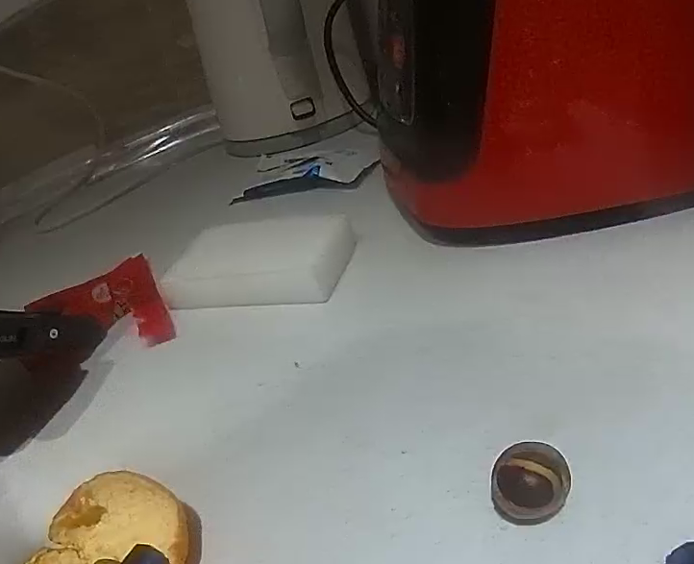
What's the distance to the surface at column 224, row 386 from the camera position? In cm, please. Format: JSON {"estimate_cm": 26.0}
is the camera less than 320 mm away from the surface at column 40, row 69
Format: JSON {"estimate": false}
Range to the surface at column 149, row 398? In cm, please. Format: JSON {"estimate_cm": 26.8}
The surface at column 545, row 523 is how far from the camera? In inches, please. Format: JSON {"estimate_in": 6.4}
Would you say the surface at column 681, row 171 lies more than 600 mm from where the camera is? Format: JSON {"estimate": false}
